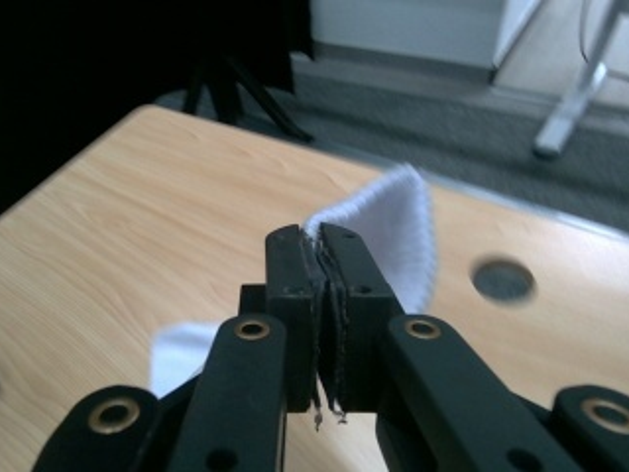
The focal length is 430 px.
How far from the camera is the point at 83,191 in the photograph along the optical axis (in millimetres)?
525

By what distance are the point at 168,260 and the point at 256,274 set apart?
0.329 feet

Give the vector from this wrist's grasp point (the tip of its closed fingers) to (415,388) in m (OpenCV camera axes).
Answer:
(0.017, 0.015, -0.050)

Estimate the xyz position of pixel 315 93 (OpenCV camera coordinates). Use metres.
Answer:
(0.000, -0.565, 1.702)

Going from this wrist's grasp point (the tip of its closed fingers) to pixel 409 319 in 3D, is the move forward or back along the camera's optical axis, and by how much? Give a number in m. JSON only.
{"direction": "back", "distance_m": 0.036}

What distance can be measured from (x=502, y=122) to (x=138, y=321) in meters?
1.394

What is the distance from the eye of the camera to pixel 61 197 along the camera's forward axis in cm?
52.4

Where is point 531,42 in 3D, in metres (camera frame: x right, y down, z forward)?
(0.798, -0.717, 1.656)

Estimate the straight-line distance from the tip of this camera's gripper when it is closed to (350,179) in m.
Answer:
0.373

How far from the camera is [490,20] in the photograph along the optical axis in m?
1.472

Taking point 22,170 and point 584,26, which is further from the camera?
point 584,26

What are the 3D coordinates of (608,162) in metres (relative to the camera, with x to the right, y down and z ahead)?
(0.834, -0.211, 1.301)

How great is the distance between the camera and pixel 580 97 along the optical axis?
1.410m

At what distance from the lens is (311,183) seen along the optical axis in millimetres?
482

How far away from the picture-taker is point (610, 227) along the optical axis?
116.1 centimetres

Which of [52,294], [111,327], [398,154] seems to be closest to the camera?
[111,327]

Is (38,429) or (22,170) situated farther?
(22,170)

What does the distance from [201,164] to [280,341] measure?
19.32 inches

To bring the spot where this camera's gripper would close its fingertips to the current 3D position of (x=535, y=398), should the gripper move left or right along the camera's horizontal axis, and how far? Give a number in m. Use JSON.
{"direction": "right", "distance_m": 0.157}

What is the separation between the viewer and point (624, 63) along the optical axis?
4.717 ft

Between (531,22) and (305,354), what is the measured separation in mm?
1984

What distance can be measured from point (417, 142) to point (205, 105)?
75.7 cm

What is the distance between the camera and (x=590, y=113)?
1437 mm

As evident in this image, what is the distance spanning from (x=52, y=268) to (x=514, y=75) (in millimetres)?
1648

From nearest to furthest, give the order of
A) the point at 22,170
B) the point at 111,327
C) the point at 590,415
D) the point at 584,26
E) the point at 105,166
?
1. the point at 590,415
2. the point at 111,327
3. the point at 105,166
4. the point at 22,170
5. the point at 584,26

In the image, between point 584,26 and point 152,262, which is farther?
point 584,26

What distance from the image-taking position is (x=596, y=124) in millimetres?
1400
